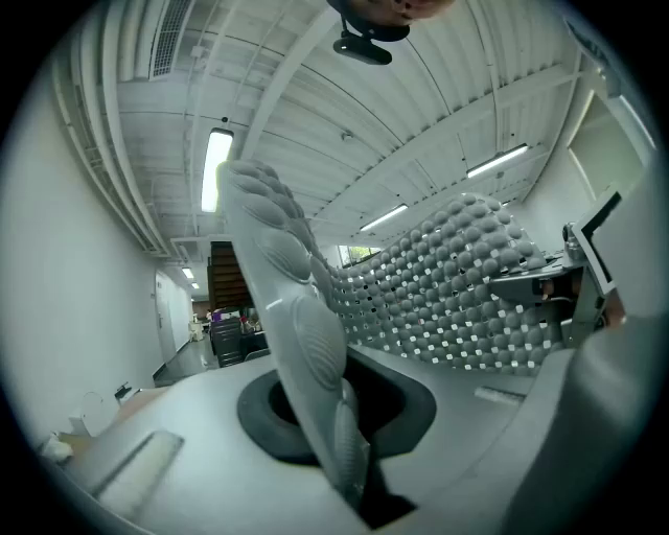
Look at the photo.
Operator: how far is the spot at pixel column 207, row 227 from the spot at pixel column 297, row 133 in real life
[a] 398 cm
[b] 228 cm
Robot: [b] 228 cm
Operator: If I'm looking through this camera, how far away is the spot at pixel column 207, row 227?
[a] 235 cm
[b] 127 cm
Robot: [a] 235 cm
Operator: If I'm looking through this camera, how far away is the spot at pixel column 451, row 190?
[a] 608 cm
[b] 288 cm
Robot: [b] 288 cm
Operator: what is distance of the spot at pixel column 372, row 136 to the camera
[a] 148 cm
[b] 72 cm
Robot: [a] 148 cm
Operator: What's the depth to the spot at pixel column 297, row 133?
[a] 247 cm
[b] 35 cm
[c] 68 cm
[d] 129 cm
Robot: [d] 129 cm
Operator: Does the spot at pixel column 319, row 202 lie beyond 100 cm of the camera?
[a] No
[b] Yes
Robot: [b] Yes
